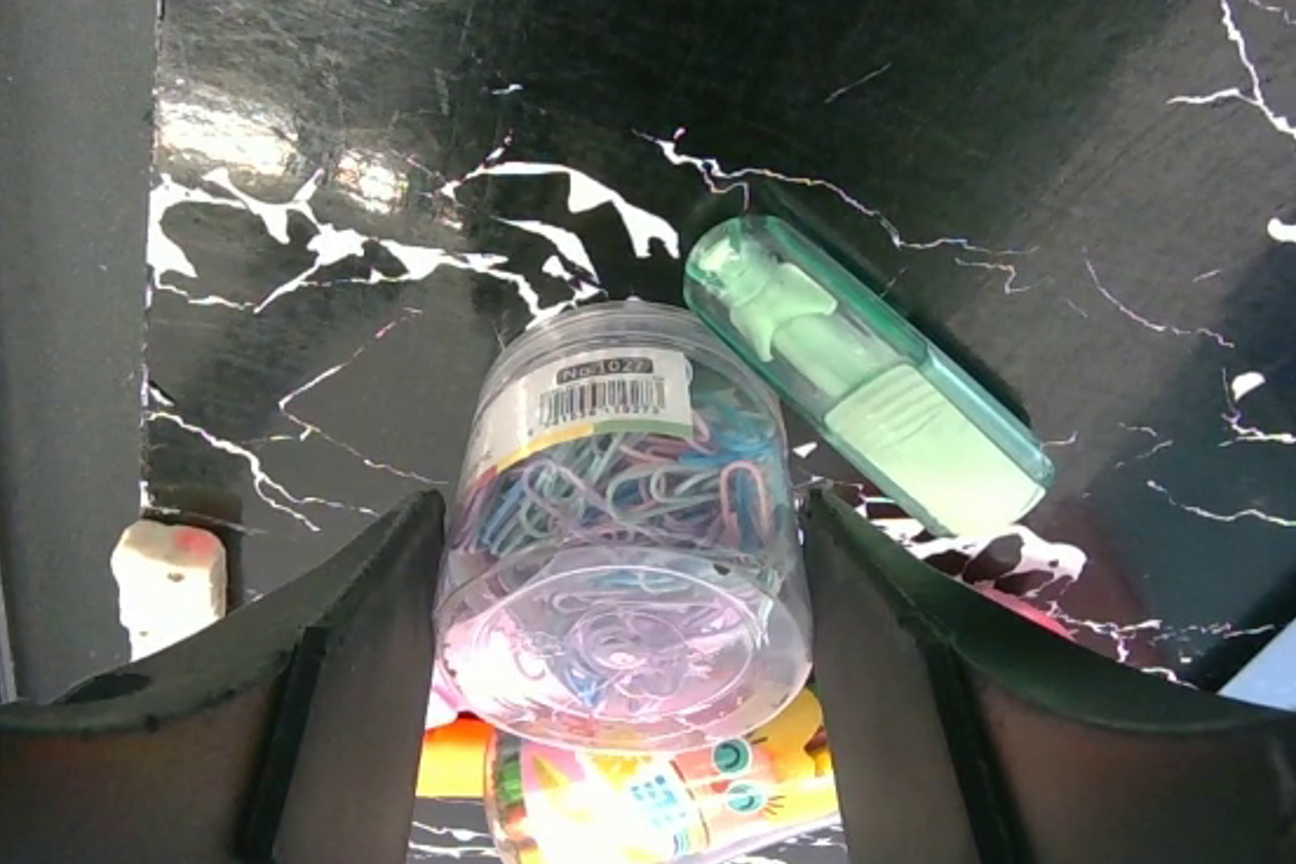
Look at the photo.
Pick the farther one: the beige eraser or the green highlighter. Reply in plain English. Out of the beige eraser and the green highlighter, the one further from the camera is the beige eraser.
Distance between the beige eraser at column 170, row 567 and the green highlighter at column 895, row 407 please
Roughly is fine. Reply in plain English. The straight-line distance between the beige eraser at column 170, row 567 and the green highlighter at column 895, row 407 is 15cm.
Tell me if the green highlighter is wider than 5cm. No.
